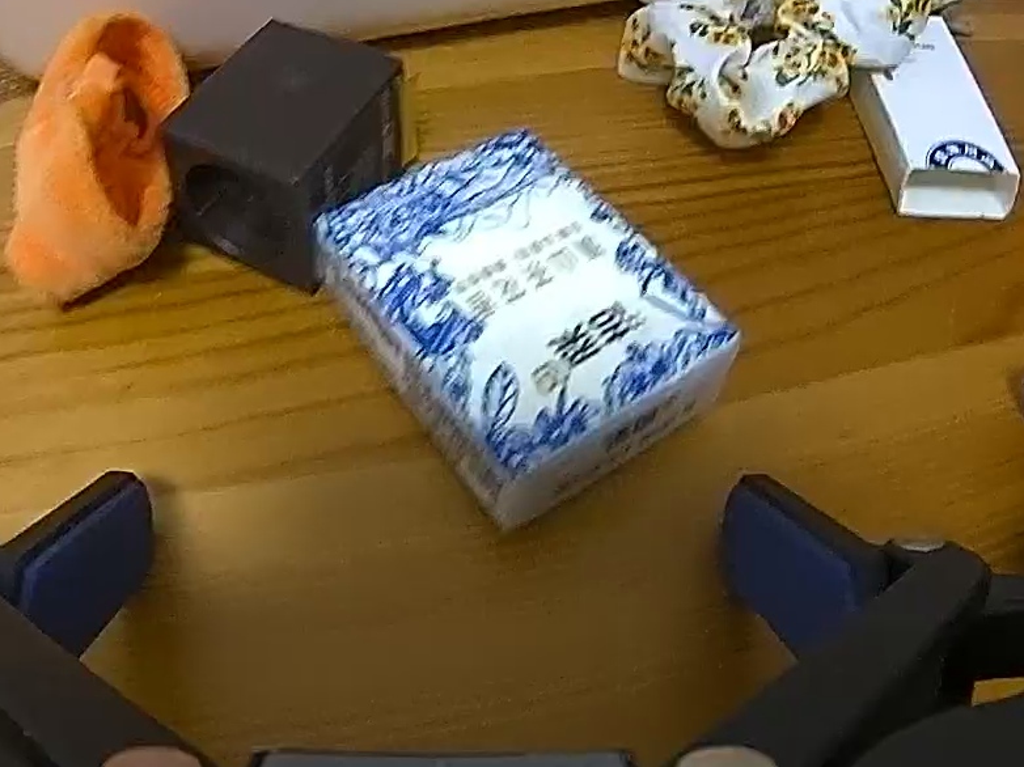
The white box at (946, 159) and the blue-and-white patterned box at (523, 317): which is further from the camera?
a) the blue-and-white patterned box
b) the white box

b

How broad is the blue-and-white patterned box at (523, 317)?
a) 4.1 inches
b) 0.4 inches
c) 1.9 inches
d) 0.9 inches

c

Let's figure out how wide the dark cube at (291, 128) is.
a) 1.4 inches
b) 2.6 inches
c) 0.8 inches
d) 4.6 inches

a

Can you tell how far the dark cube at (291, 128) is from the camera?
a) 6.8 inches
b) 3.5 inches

a

